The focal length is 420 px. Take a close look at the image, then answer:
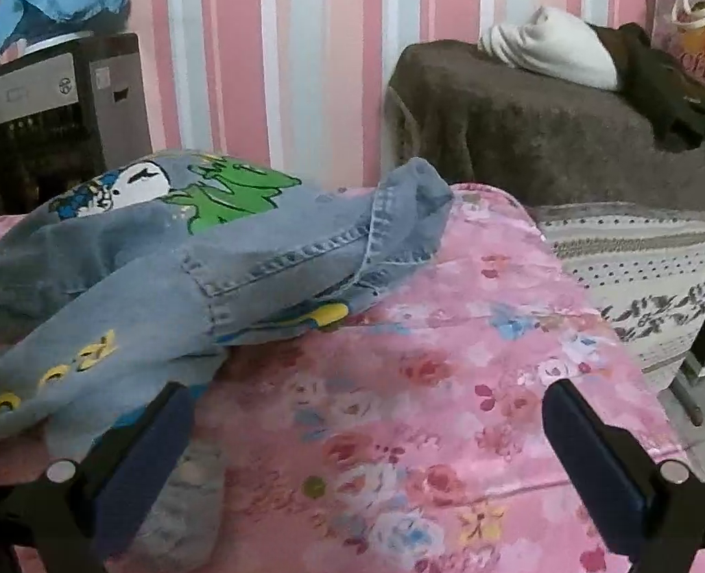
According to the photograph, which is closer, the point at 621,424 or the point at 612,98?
the point at 621,424

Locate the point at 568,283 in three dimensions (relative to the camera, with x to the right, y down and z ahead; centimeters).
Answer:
(22.8, -0.1, 40.5)

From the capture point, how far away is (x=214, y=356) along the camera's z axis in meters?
0.280

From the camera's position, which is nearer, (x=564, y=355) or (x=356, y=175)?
(x=564, y=355)

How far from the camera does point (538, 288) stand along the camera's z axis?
0.399 meters

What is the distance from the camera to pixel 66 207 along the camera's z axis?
1.203ft

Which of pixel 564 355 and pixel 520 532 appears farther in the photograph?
pixel 564 355

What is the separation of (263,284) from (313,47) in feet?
2.750

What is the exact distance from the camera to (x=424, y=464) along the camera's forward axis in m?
0.246

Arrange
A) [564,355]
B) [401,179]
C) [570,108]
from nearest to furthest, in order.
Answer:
[564,355]
[401,179]
[570,108]

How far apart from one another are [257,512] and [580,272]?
2.260ft

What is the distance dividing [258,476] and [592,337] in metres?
0.288

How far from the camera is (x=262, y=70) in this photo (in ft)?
3.042

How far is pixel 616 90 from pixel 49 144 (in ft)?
3.814

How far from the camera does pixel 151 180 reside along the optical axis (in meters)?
0.395

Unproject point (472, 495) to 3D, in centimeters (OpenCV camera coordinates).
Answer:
(7.0, 12.7, 22.4)

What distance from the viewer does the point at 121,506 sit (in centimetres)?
6.6

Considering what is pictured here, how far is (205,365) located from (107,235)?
168 mm

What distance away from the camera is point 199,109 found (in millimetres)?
977

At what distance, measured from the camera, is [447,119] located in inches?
23.37

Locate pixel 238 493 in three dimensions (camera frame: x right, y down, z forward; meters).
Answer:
(-0.071, 0.128, 0.233)

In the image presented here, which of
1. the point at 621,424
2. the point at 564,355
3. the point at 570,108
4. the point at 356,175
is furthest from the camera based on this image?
the point at 356,175

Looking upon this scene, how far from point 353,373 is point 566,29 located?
28.08 inches
